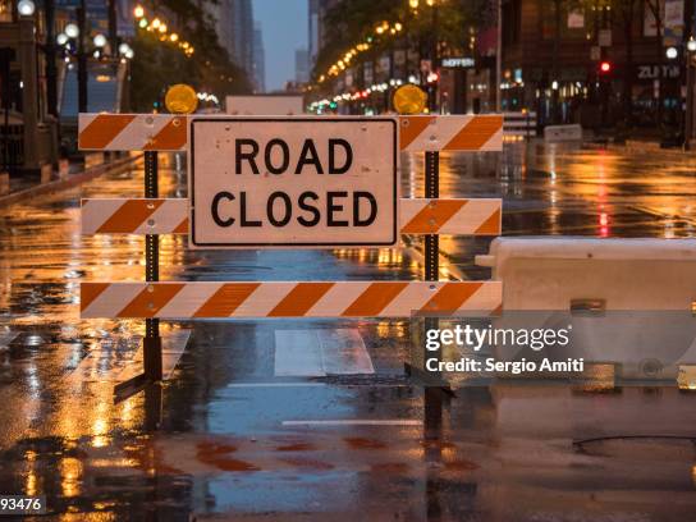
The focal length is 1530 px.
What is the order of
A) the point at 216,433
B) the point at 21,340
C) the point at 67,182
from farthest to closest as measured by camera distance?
the point at 67,182 > the point at 21,340 > the point at 216,433

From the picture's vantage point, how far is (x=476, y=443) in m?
8.02

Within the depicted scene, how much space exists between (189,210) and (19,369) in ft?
6.36

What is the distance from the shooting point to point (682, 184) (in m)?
33.3

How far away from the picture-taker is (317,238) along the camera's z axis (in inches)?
364

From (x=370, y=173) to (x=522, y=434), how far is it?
1985 millimetres

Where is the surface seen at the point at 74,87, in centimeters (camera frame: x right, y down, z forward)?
(-1215, -771, 6794)

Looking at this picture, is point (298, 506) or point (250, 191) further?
point (250, 191)

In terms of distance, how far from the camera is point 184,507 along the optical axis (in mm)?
6746

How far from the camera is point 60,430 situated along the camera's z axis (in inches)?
329

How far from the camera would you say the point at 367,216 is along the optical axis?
9298mm

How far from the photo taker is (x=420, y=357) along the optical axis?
10.6 metres

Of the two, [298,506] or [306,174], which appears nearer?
[298,506]

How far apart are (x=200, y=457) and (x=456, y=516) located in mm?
1634

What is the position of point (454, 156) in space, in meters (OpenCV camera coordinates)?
(4.19, -4.09, 60.02)

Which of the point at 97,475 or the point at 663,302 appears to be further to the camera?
the point at 663,302

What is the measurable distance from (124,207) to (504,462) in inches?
124

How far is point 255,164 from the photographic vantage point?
9.22m

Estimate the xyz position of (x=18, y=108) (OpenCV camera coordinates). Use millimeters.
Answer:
(-13594, -6309, 63026)

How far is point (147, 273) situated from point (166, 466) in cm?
228

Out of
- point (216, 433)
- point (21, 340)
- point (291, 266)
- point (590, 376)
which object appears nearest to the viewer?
point (216, 433)

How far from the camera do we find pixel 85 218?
371 inches

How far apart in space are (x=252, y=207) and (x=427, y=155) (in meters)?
1.17
